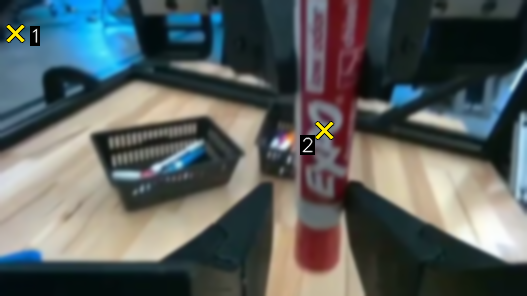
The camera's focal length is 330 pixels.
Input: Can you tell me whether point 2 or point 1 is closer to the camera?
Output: Point 2 is closer.
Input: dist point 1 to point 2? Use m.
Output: It's about 4.160 meters.
